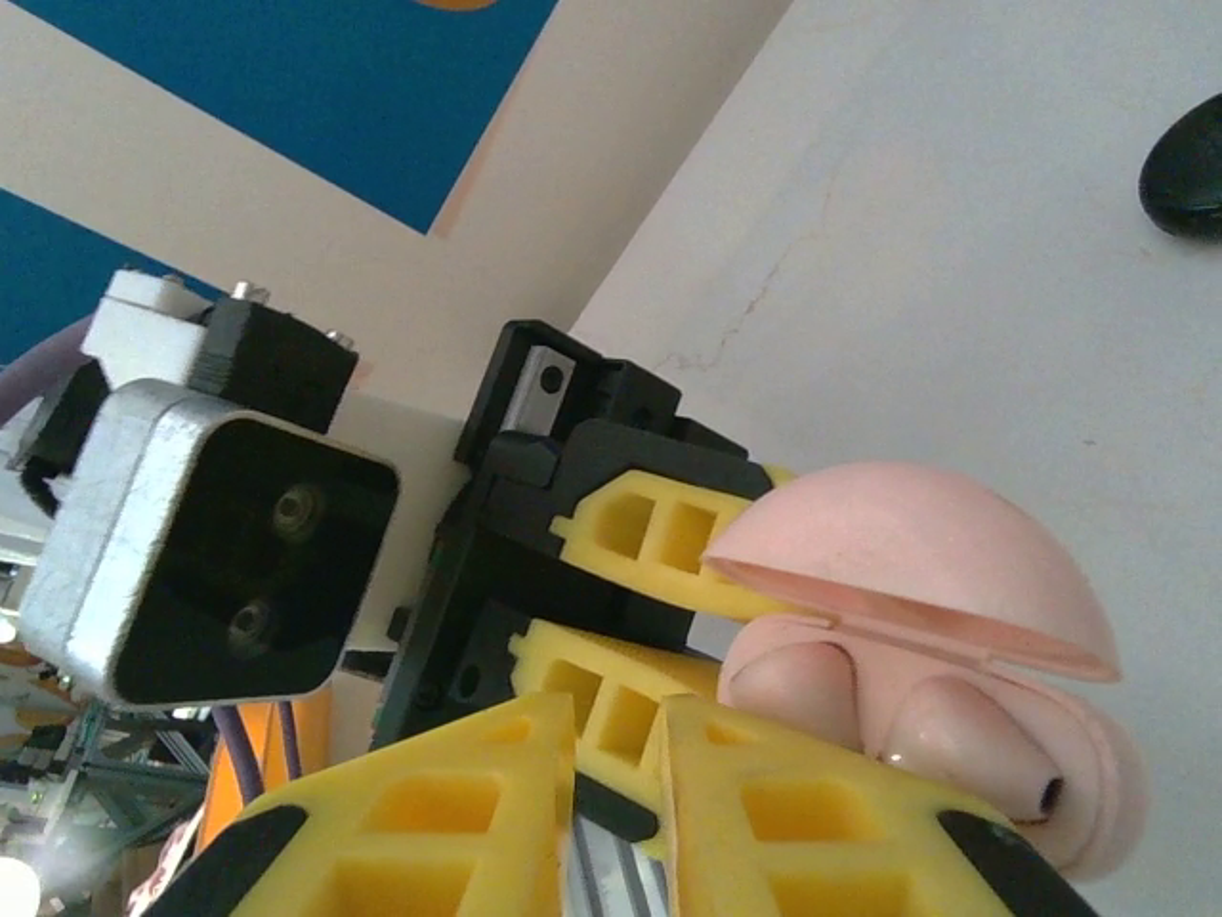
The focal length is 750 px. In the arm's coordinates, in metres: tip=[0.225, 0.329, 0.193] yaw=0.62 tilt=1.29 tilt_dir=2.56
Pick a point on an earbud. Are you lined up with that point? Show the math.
Earbud: at (951, 736)
Where the gripper would land if lowered vertically: (1194, 882)
Error right in the picture ≈ 0.035 m, ignoring height (the point only appears left of the landing spot because of the viewpoint)
Error up in the picture ≈ -0.006 m, ignoring height (the point only appears above the landing spot because of the viewpoint)
Picture right, in the arm's axes = (cos(yaw), sin(yaw)) = (cos(0.62), sin(0.62)) = (0.814, 0.581)
Picture up, in the arm's axes = (-sin(yaw), cos(yaw)) = (-0.581, 0.814)
Move = error right · picture right + error up · picture up = 0.035 · (0.814, 0.581) + (-0.006) · (-0.581, 0.814) = (0.032, 0.015) m
New position = tip + move = (0.225, 0.329) + (0.032, 0.015) = (0.257, 0.344) m
Length of the move = √(0.032² + 0.015²) = 0.035 m
Lined up (within 0.02 m)? 0.035 ≥ 0.02, so no
